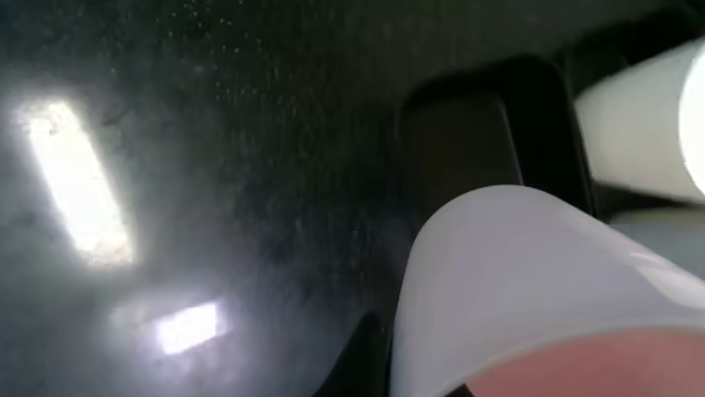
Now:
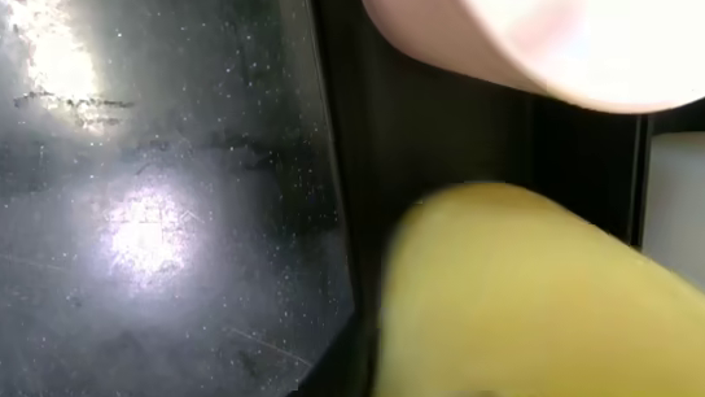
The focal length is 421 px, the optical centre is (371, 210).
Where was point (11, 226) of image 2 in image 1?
[243, 353]
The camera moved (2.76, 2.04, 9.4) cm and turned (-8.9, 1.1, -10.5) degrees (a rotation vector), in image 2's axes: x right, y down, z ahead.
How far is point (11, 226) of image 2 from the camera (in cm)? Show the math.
Match in image 1: (243, 353)
Lens distortion: small
Without the rotation = (243, 353) rotated by (8.9, -1.1, 10.5) degrees = (221, 259)
Shift in x = 221 − 11 = 210 px
Pixels from centre = 221 − 371 = -150 px
Depth = (focal length × move right − pixels from centre × move ahead) / shift = (421 × 2.76 − (-150) × 9.4) / 210 = (1161.96 − (-1410)) / 210 = 2571.96 / 210 = 12.2 cm
